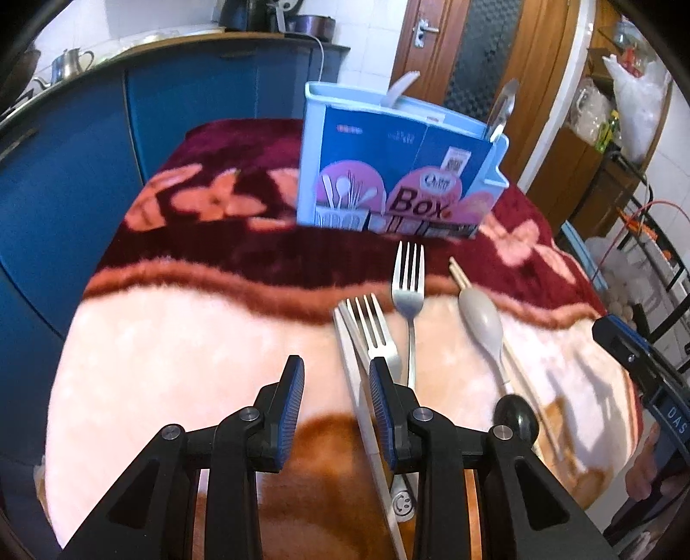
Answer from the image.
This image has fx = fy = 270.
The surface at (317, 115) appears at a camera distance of 14.0 cm.
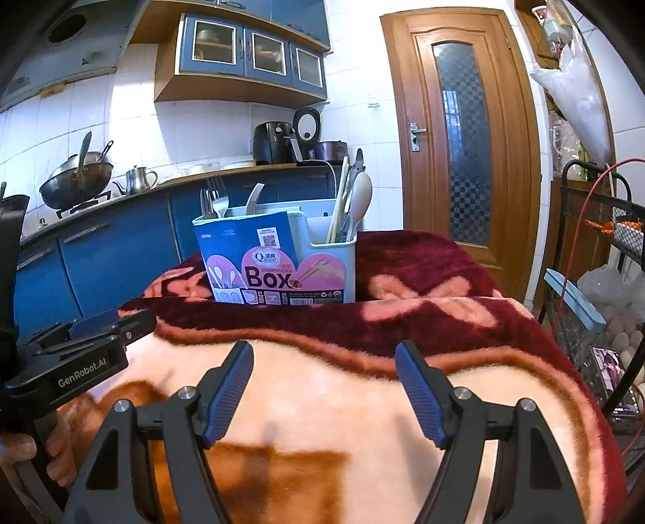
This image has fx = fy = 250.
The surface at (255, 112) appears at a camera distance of 132.6 cm.
